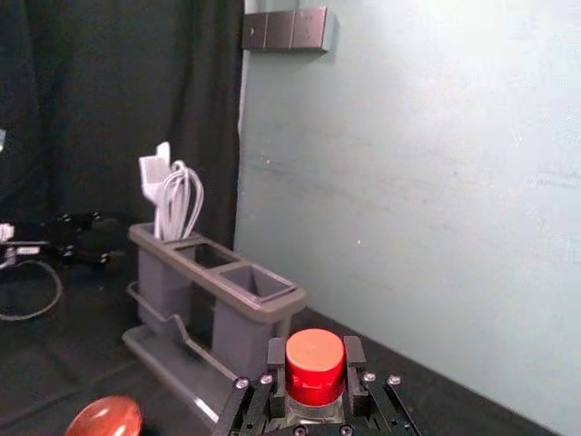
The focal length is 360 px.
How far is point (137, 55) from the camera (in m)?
0.859
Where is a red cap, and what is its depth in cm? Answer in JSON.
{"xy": [315, 367], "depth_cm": 13.9}
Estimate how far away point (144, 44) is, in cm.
86.0
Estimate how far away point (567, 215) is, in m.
0.619
